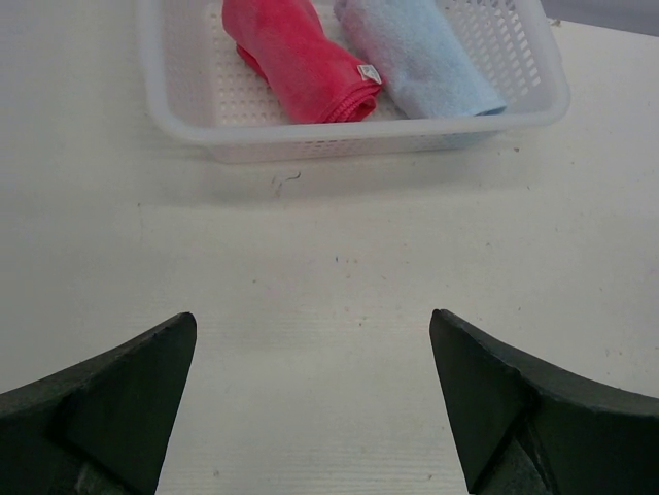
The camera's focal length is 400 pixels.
Question: What left-right shift would put the TCP in line with the light blue towel at (x=404, y=36), in centimetres? Round it. Digits only. Use signs: + is right.
Answer: 8

Question: What left-right shift would put the TCP in line with the perforated plastic basket at (x=209, y=102), in centimetres? Round it. Digits only. Count right as positive.
Answer: -11

Question: Suppose you drive the end effector forward by 70 cm. Would you still come up short of the perforated plastic basket at (x=209, y=102)? Yes or no?
Answer: No

Question: Depth of the light blue towel at (x=404, y=36) from the viewer, in centimetres? Round it. Digits only.
Answer: 38

